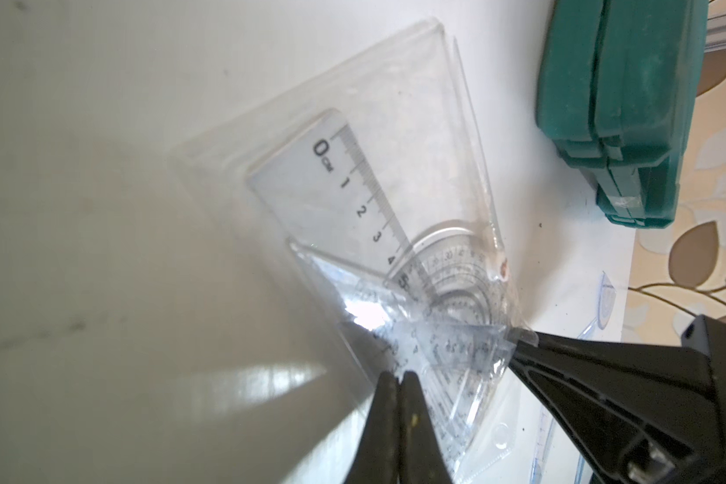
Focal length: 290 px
In the direction the gripper is pointing, how far off is the green case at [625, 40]? Report lengths in inches. Return JSON.
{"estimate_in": 3.4}
What would it take, sideways and vertically, for the arm to point at the green case? Report lengths in inches. Return JSON. Use signs: + is right and up.
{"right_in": 3.9, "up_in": 3.8}
